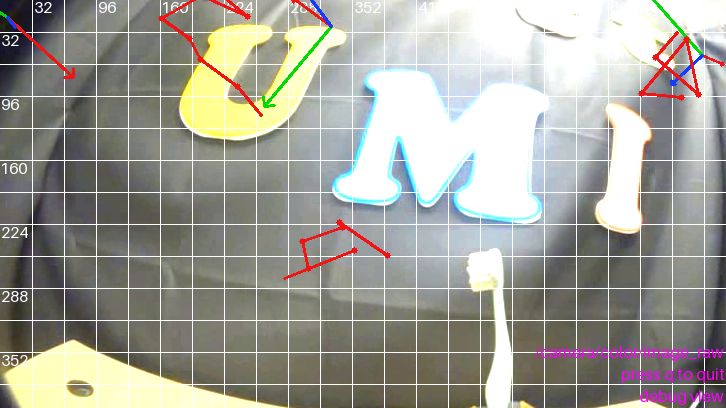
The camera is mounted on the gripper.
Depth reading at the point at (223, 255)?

648 mm

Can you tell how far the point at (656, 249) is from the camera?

642 mm

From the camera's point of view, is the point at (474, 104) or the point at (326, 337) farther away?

the point at (474, 104)

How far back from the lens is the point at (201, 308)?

623 mm

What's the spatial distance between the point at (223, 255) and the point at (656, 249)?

1004 mm

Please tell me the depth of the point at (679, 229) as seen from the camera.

629 mm

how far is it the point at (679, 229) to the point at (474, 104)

655 mm

